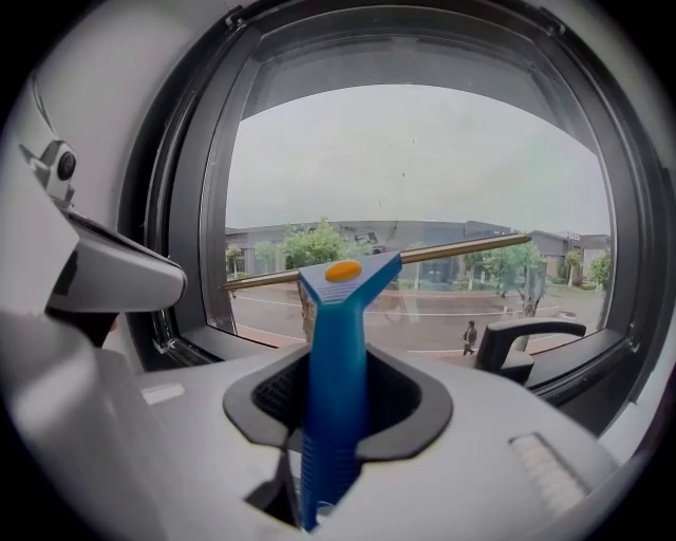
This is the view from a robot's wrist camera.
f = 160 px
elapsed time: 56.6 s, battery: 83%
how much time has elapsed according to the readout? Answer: the elapsed time is 56.6 s.
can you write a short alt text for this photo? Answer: a fisheye view of a blue tool with an orange oval on it, held up in front of a window overlooking a street.
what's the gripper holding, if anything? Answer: it's holding a blue squeegee by the handle.
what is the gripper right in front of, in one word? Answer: window
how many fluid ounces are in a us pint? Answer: 16 fluid ounces
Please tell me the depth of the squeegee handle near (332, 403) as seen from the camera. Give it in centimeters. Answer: 6.0 centimetres
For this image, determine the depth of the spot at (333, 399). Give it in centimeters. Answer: 6.1 centimetres
